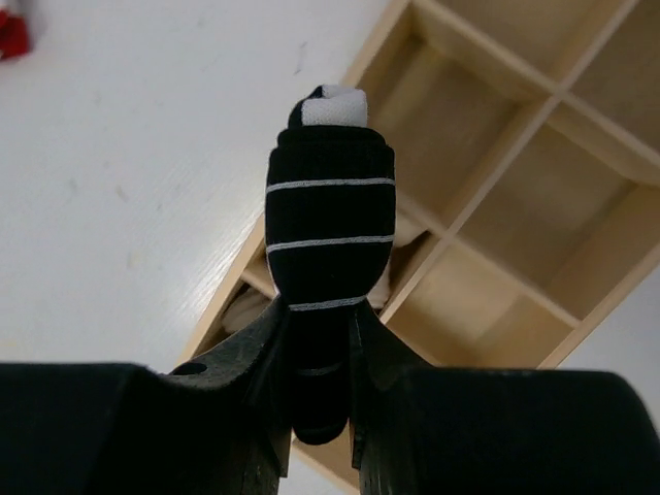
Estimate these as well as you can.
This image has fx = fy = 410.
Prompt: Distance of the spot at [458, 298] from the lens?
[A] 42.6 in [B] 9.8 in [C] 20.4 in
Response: B

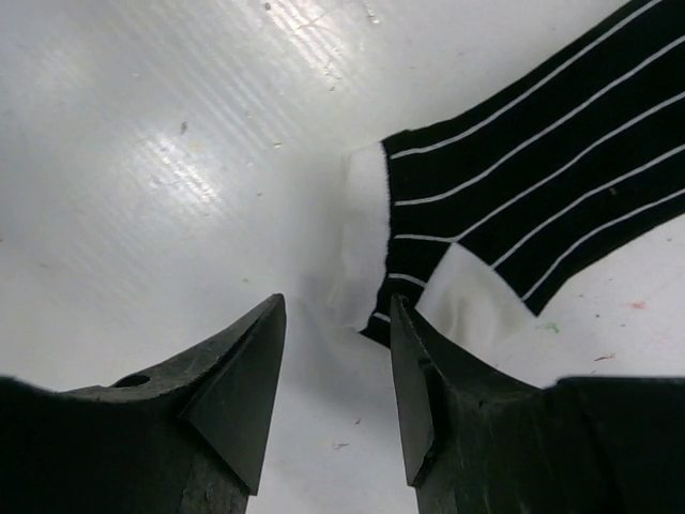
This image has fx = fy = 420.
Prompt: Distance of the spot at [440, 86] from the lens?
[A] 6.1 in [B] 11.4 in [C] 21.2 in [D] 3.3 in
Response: A

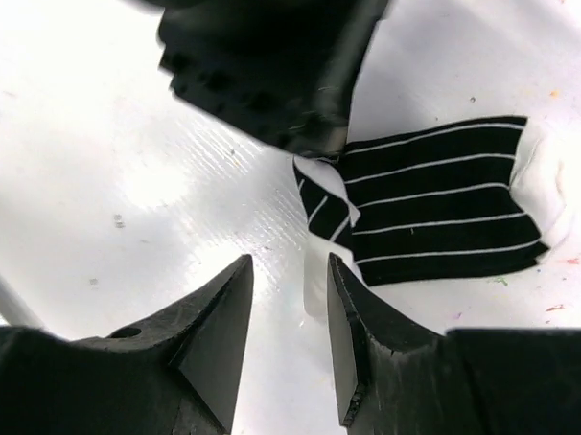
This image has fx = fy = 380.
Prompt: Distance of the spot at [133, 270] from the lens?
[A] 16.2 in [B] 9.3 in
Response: B

